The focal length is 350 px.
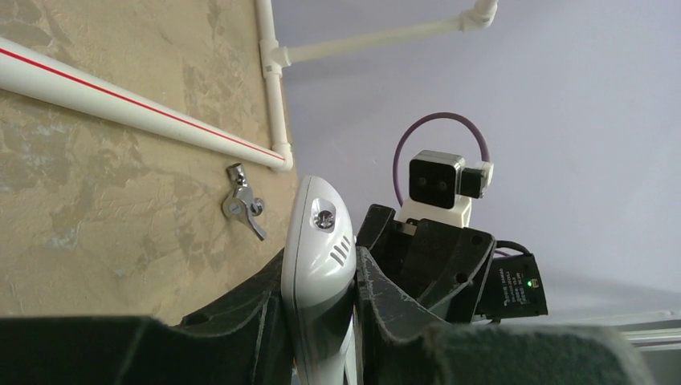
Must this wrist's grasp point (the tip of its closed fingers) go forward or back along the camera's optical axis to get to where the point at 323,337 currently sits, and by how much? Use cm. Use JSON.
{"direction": "back", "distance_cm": 4.0}

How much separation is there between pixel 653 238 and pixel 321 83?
81.5cm

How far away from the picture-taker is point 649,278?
761 millimetres

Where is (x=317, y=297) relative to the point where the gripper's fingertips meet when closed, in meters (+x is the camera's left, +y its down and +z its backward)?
(0.000, 0.005, 0.049)

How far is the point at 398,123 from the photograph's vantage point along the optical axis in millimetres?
779

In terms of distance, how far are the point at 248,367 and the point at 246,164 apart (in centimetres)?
44.8

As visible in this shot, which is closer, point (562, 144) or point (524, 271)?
point (524, 271)

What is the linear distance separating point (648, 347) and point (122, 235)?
3.347ft

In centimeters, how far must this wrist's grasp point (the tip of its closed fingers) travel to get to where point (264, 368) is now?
7.4

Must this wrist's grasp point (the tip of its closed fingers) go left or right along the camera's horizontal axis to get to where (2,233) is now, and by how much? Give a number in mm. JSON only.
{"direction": "left", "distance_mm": 169}

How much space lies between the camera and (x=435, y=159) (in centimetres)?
28.8

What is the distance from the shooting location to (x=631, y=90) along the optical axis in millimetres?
725

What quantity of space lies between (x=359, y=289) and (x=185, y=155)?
30.7 cm

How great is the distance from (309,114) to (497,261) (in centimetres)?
58.9

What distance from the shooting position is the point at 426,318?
0.249 ft

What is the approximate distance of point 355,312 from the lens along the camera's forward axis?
0.114 meters

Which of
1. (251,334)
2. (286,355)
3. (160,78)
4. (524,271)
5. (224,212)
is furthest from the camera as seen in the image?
(224,212)

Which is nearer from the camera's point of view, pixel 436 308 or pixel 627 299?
pixel 436 308

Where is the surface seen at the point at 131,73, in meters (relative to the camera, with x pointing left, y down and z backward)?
(0.178, -0.101, -0.283)

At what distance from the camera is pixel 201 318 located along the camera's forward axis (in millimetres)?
73

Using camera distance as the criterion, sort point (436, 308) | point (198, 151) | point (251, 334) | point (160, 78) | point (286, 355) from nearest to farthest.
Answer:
point (251, 334) → point (286, 355) → point (436, 308) → point (160, 78) → point (198, 151)

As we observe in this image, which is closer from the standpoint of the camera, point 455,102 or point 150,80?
point 150,80

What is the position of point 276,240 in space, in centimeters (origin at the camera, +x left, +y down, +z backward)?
(11.5, 7.4, -57.0)

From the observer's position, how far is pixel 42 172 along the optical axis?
201 mm

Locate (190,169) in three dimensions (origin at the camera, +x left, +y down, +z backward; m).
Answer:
(0.158, -0.026, -0.350)

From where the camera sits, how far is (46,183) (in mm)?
201

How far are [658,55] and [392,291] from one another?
0.945m
